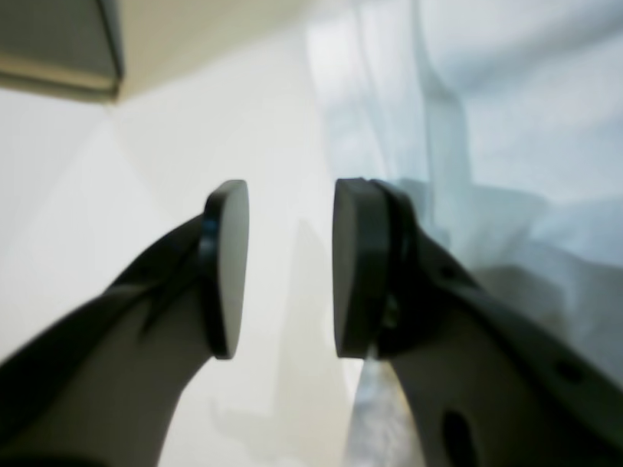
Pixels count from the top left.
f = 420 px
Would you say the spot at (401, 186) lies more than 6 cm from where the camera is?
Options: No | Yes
Yes
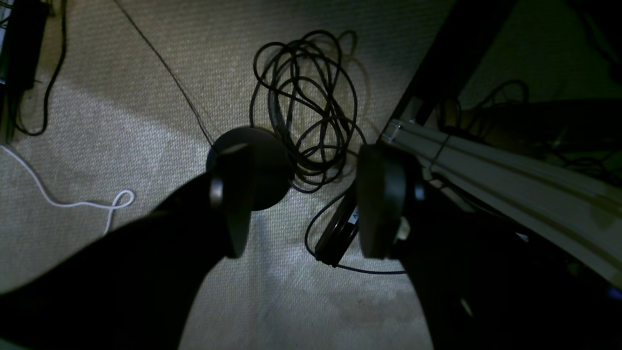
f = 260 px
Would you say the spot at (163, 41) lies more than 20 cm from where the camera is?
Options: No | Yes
Yes
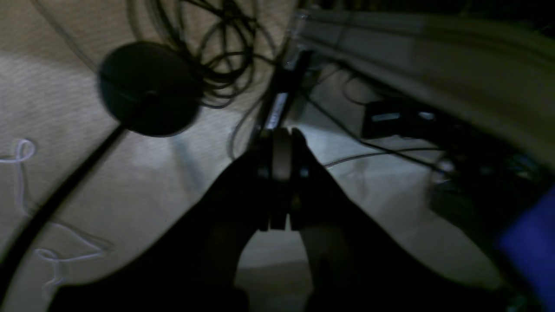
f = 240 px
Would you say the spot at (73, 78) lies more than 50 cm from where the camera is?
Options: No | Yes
No
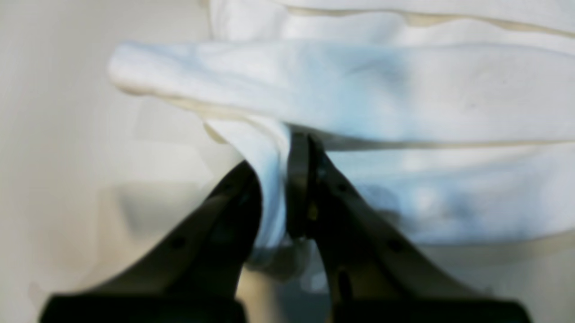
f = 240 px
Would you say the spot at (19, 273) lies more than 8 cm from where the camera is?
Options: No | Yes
Yes
